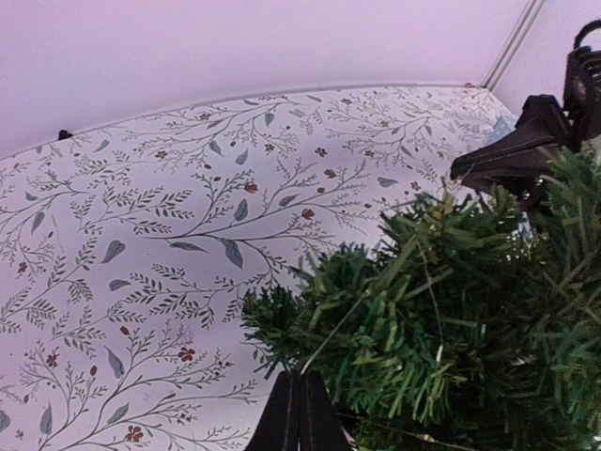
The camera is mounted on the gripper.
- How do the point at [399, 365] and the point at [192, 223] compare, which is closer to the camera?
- The point at [399, 365], it seems.
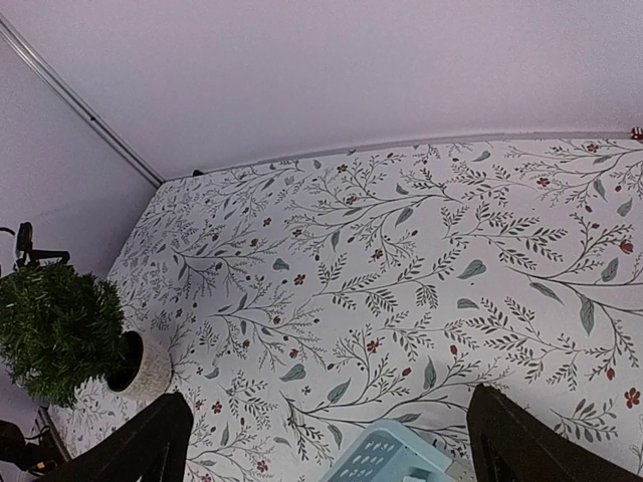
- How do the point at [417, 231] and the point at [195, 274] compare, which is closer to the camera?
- The point at [417, 231], it seems.
